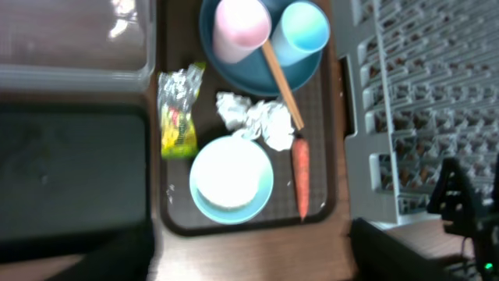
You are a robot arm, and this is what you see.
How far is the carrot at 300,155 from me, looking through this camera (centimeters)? 41.5 centimeters.
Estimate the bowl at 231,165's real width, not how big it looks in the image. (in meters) 0.120 meters.
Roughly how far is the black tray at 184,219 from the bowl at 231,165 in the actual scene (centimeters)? 10.6 centimeters.
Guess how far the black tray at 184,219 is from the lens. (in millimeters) 374 millimeters.
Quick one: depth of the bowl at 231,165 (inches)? 15.5 inches.
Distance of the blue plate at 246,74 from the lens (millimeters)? 422 millimeters.
